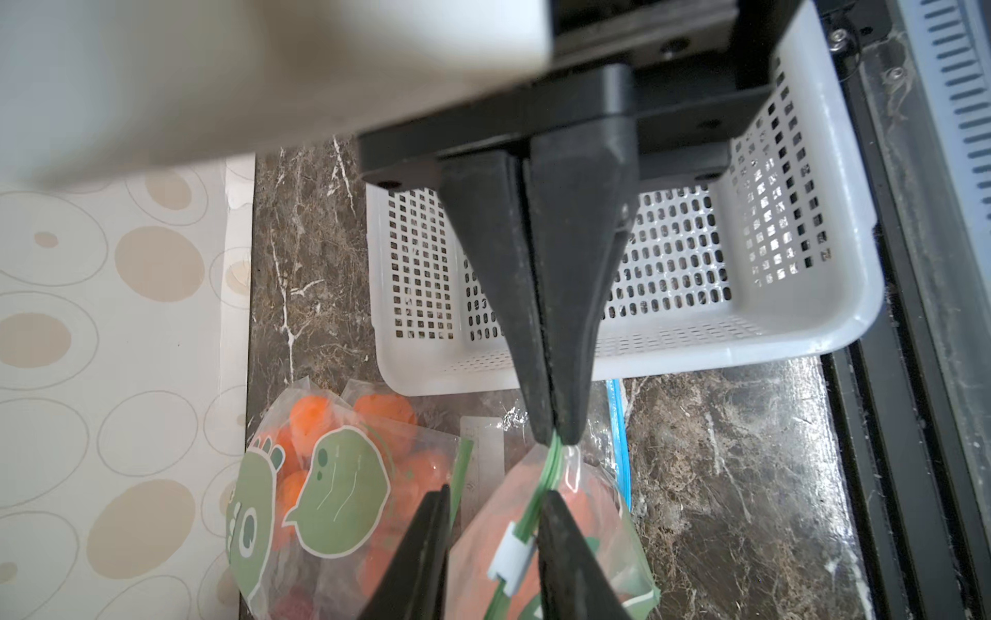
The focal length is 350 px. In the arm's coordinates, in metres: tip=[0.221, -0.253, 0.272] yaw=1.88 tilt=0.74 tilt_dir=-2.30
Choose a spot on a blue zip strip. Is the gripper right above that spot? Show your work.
Blue zip strip: pixel (617, 435)
Where the gripper would land: (608, 403)
Gap right in the image: about 0.007 m
Gap up in the image: about -0.027 m
Image right, in the arm's axes = (cos(yaw), sin(yaw)) = (cos(1.88), sin(1.88)) = (-0.304, 0.953)
Image up, in the arm's axes = (-sin(yaw), cos(yaw)) = (-0.953, -0.304)
Move = gap right * image right + gap up * image up = 0.007 * (-0.304, 0.953) + (-0.027) * (-0.953, -0.304) = (0.024, 0.015) m
Goal = tip + move = (0.221, -0.253) + (0.024, 0.015) = (0.245, -0.238) m
Distance to move = sqrt(0.024^2 + 0.015^2) = 0.028 m
Lined up (within 0.02 m)? 0.028 >= 0.02, so no
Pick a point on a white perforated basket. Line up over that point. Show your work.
White perforated basket: pixel (748, 278)
Where the gripper would land: (608, 403)
Gap right in the image: about 0.118 m
Gap up in the image: about 0.099 m
Image right, in the arm's axes = (cos(yaw), sin(yaw)) = (cos(1.88), sin(1.88)) = (-0.304, 0.953)
Image up, in the arm's axes = (-sin(yaw), cos(yaw)) = (-0.953, -0.304)
Move = gap right * image right + gap up * image up = 0.118 * (-0.304, 0.953) + 0.099 * (-0.953, -0.304) = (-0.130, 0.082) m
Goal = tip + move = (0.221, -0.253) + (-0.130, 0.082) = (0.091, -0.171) m
Distance to move = sqrt((-0.130)^2 + 0.082^2) = 0.154 m
Lined up before the move (within 0.02 m)? 0.154 >= 0.02, so no
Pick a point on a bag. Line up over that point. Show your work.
Bag: pixel (338, 472)
Where the gripper would land: (608, 403)
Gap right in the image: about -0.248 m
Gap up in the image: about -0.063 m
Image right, in the arm's axes = (cos(yaw), sin(yaw)) = (cos(1.88), sin(1.88)) = (-0.304, 0.953)
Image up, in the arm's axes = (-sin(yaw), cos(yaw)) = (-0.953, -0.304)
Move = gap right * image right + gap up * image up = -0.248 * (-0.304, 0.953) + (-0.063) * (-0.953, -0.304) = (0.135, -0.217) m
Goal = tip + move = (0.221, -0.253) + (0.135, -0.217) = (0.356, -0.470) m
Distance to move = sqrt(0.135^2 + (-0.217)^2) = 0.256 m
Lined up before the move (within 0.02 m)? 0.256 >= 0.02, so no
